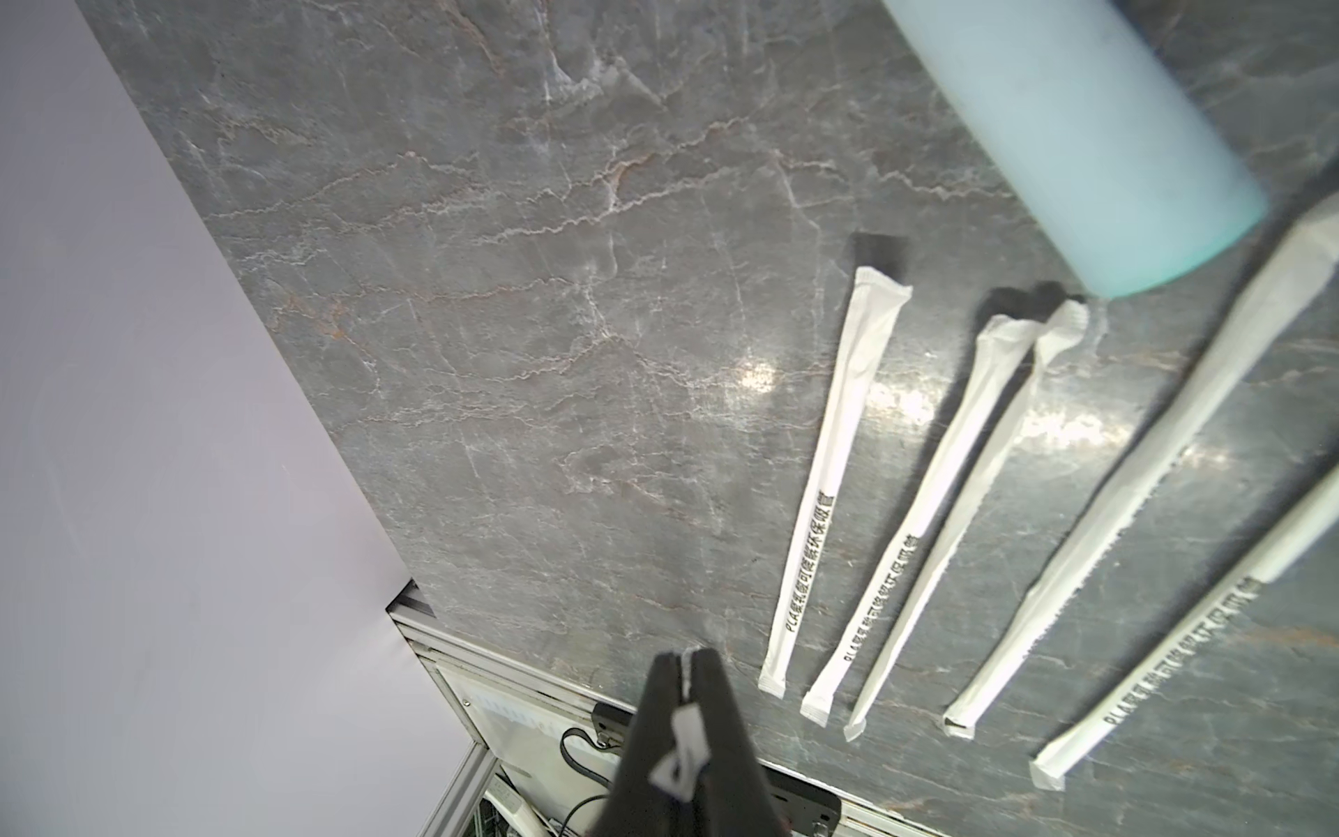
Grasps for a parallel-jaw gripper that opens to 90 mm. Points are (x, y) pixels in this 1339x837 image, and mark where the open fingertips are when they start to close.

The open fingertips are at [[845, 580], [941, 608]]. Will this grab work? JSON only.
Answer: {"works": true}

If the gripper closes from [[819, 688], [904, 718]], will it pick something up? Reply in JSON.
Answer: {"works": false, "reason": "finger_hits_object"}

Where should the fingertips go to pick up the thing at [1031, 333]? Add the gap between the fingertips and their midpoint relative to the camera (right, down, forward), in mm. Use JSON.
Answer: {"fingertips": [[839, 573], [951, 610]], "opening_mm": 44, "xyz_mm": [91, 70, 196]}

